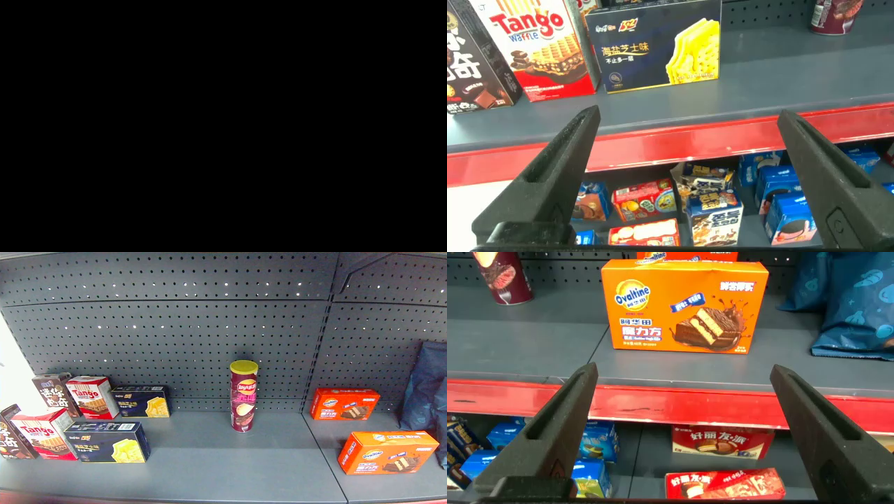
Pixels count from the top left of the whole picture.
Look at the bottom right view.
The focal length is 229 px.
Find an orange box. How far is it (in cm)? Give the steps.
Location: (685, 306)
Endpoints: (606, 304), (759, 308)
Size in the image = √((759 − 606)² + (308 − 304)²) = 153 px
Physical size ≈ 17.0 cm
Distance from the camera = focal length × physical size ÷ size in the image = 229 × 17.0 ÷ 153 = 25.4 cm
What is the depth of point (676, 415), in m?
0.25
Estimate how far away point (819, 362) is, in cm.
27.2
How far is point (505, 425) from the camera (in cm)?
56.3
